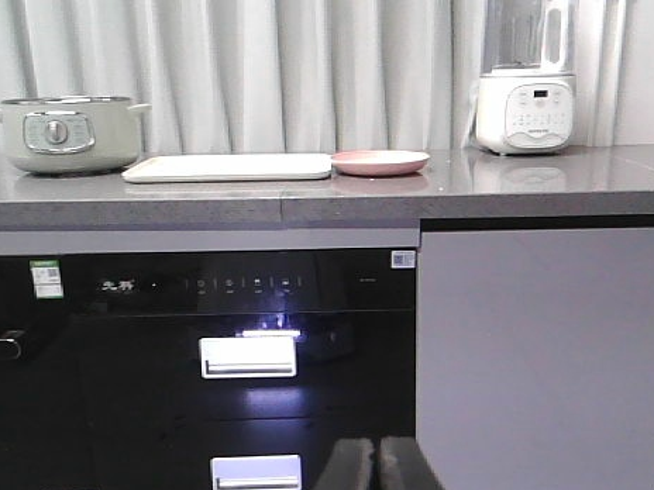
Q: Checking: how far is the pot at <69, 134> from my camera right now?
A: Somewhere near 50.7 inches.
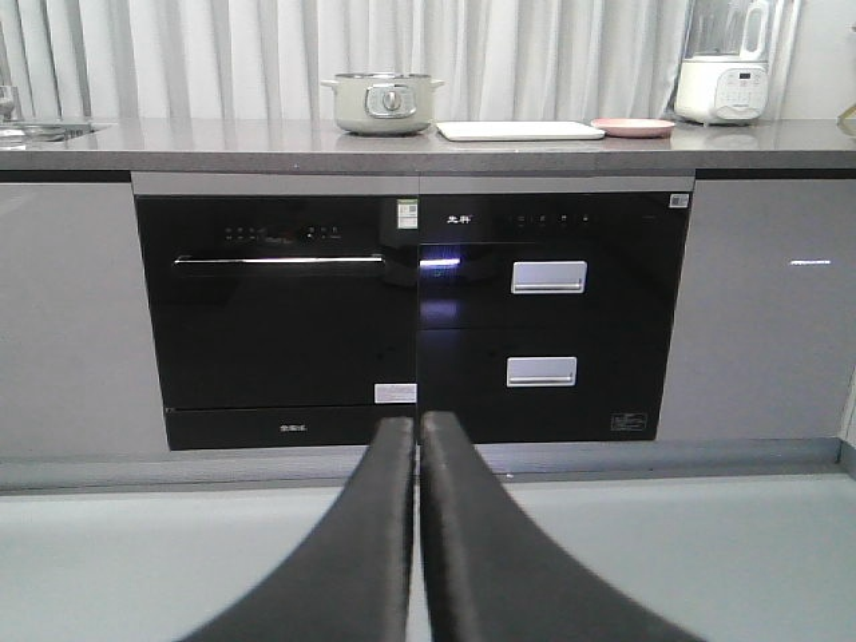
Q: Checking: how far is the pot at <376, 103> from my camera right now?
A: Somewhere near 60.0 inches.
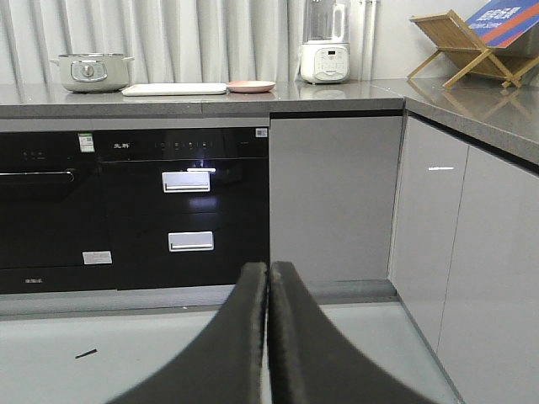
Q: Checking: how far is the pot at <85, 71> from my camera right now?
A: Somewhere near 59.9 inches.
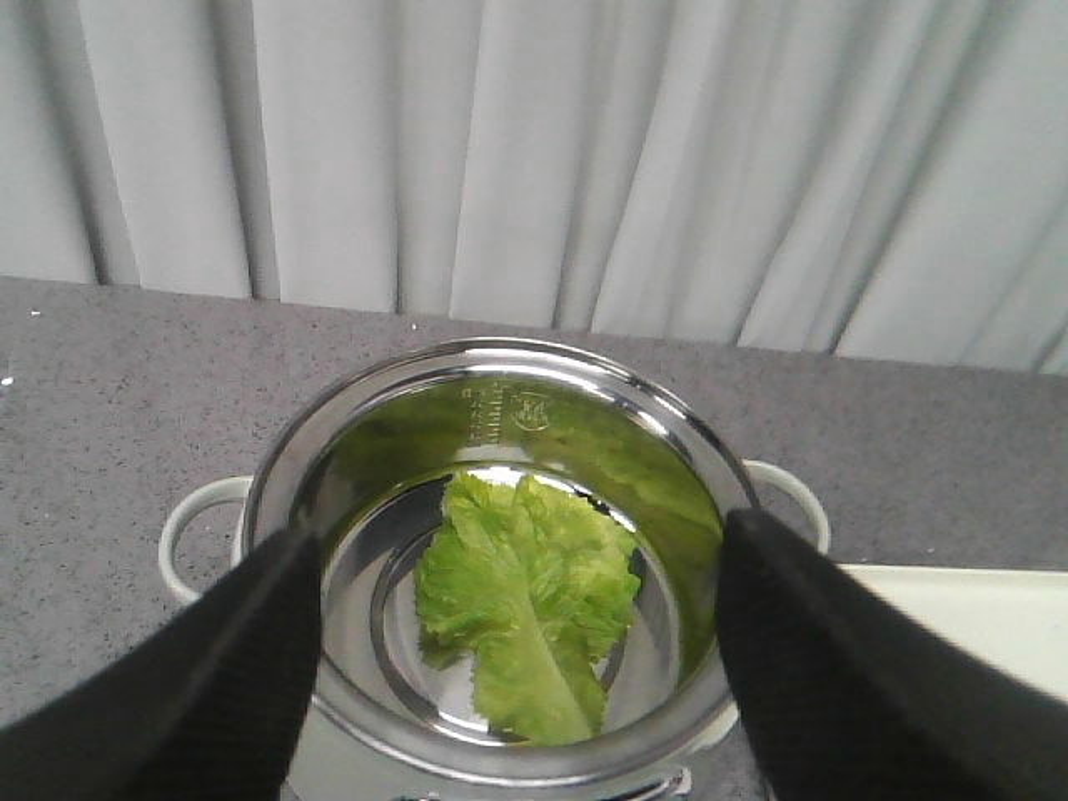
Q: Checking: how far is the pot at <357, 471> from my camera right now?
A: Somewhere near 16.9 inches.
